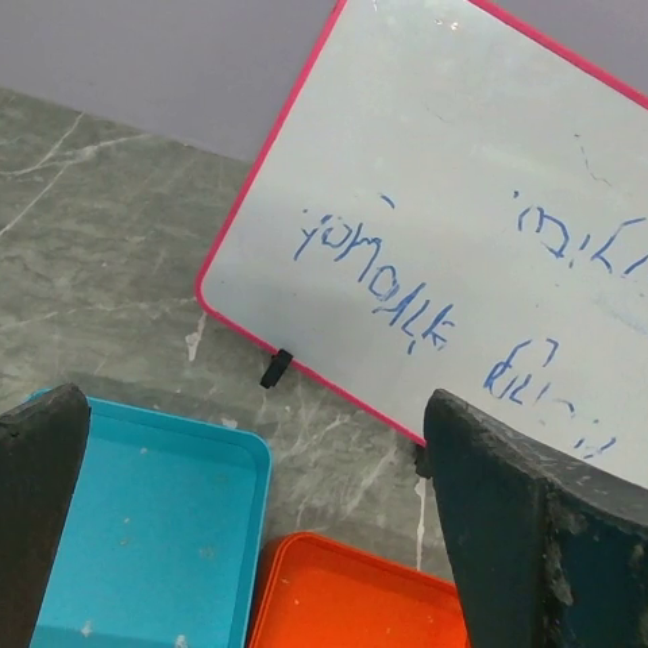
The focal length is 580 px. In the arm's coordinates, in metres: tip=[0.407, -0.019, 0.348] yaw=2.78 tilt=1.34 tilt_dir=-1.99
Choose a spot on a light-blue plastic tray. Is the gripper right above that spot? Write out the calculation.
Light-blue plastic tray: pixel (158, 554)
Going straight down, the gripper lands at: (155, 530)
Gap right in the image ≈ 0.003 m
Gap up in the image ≈ -0.016 m
Image right, in the arm's axes = (cos(yaw), sin(yaw)) = (cos(2.78), sin(2.78)) = (-0.935, 0.354)
Image up, in the arm's axes = (-sin(yaw), cos(yaw)) = (-0.354, -0.935)
Move = gap right × image right + gap up × image up = 0.003 × (-0.935, 0.354) + (-0.016) × (-0.354, -0.935) = (0.003, 0.016) m
Target = tip + move = (0.407, -0.019) + (0.003, 0.016) = (0.410, -0.003) m
Distance to move = √(0.003² + 0.016²) = 0.016 m
Lined up (within 0.02 m)? 0.016 < 0.02, so yes
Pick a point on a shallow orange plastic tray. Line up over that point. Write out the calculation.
Shallow orange plastic tray: pixel (344, 600)
Going straight down, the gripper lands at: (155, 530)
Gap right in the image ≈ 0.152 m
Gap up in the image ≈ -0.045 m
Image right, in the arm's axes = (cos(yaw), sin(yaw)) = (cos(2.78), sin(2.78)) = (-0.935, 0.354)
Image up, in the arm's axes = (-sin(yaw), cos(yaw)) = (-0.354, -0.935)
Move = gap right × image right + gap up × image up = 0.152 × (-0.935, 0.354) + (-0.045) × (-0.354, -0.935) = (-0.126, 0.096) m
Target = tip + move = (0.407, -0.019) + (-0.126, 0.096) = (0.281, 0.077) m
Distance to move = √((-0.126)² + 0.096²) = 0.158 m
Lined up before the move (within 0.02 m)? 0.158 ≥ 0.02, so no
